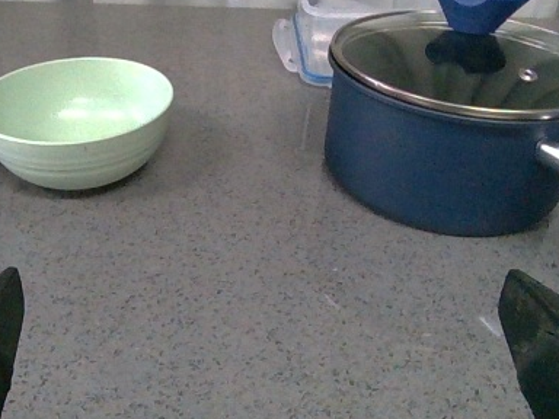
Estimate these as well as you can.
Say the green bowl seen at <74, 124> is blown leftward. Does it drift toward the middle or the edge of the image? Answer: The edge
Mirror this picture across its vertical midline: is the blue knob now left or right of centre? Answer: Left
On a round trip from its current spot to the blue knob and back, does the gripper's return leg head left in the camera view? Answer: Yes
